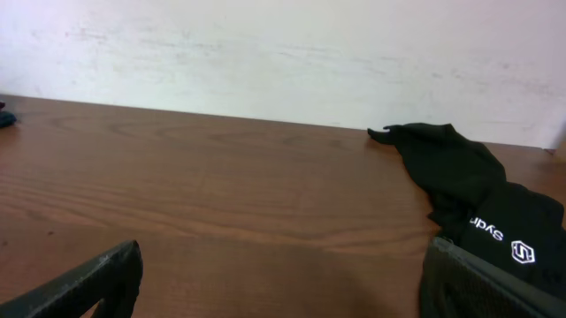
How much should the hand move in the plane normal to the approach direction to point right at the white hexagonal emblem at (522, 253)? To center the white hexagonal emblem at (522, 253) on the tool axis, the gripper moves 23.7 cm to the right and 13.1 cm down.
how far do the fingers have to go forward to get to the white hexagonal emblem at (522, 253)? Counting only the direction the gripper points, the white hexagonal emblem at (522, 253) is ahead of the jaw tips by 14.6 cm.
